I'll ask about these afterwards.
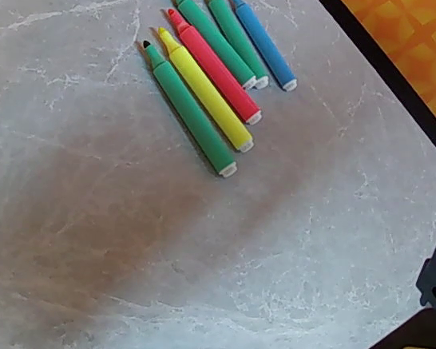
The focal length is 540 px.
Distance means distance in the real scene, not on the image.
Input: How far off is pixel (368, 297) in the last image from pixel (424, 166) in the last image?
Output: About 24.2 centimetres.
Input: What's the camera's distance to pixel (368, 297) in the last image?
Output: About 43.6 centimetres.
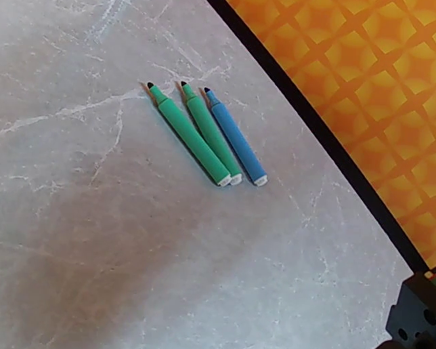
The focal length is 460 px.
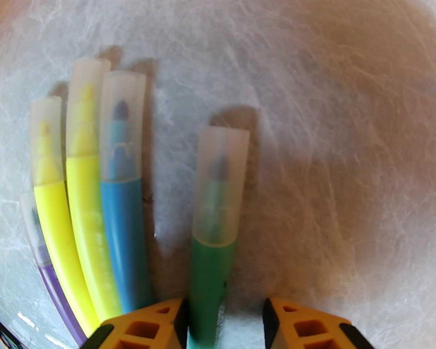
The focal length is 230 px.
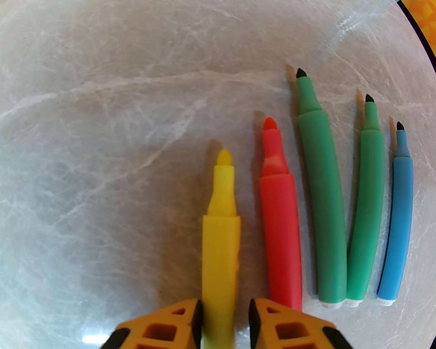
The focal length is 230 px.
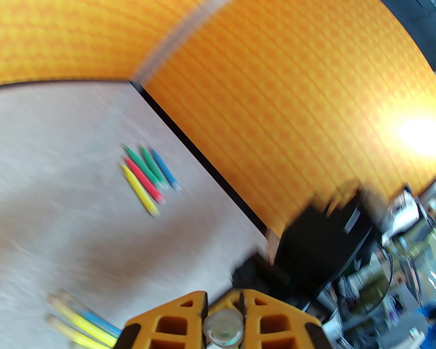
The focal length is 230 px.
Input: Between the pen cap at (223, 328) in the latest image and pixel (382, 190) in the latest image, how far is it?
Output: About 81.6 centimetres.
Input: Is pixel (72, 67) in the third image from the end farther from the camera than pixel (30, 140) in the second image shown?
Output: Nope.
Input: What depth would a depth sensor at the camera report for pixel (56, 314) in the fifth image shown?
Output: About 18.0 centimetres.
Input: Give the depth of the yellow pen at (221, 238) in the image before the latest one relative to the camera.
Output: About 8.3 centimetres.
